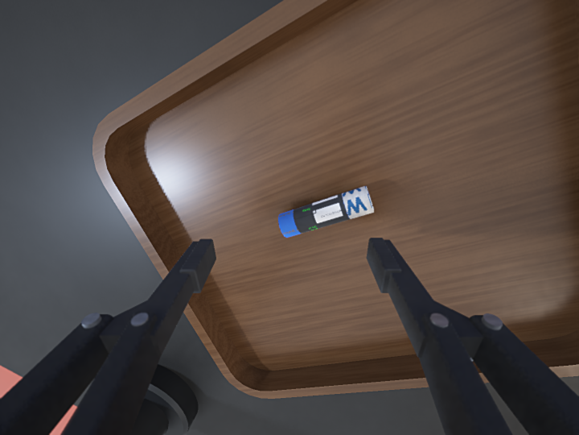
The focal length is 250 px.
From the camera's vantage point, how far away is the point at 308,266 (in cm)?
15.8

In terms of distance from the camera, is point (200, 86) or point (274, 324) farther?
point (274, 324)

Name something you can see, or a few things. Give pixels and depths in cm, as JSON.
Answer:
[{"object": "tray", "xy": [391, 124], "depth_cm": 12.0}, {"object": "battery", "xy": [326, 212], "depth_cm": 12.8}]

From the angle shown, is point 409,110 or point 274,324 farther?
point 274,324

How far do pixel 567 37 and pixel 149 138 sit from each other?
201mm

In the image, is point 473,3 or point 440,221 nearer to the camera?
point 473,3

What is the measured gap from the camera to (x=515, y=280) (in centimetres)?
13.5

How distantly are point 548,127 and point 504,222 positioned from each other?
0.148ft

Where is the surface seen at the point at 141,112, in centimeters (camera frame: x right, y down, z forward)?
(-7.5, -5.3, 12.7)

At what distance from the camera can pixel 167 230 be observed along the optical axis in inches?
6.76

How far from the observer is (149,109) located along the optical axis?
126 millimetres

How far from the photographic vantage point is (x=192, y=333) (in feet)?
0.685

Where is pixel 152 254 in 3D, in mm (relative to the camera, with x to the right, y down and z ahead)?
(-88, 24, 160)

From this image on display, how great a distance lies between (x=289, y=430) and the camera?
0.749ft

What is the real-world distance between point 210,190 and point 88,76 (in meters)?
0.097

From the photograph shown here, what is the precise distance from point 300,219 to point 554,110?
119mm

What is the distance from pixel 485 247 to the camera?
13.2 centimetres

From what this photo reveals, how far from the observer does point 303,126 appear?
0.129 m
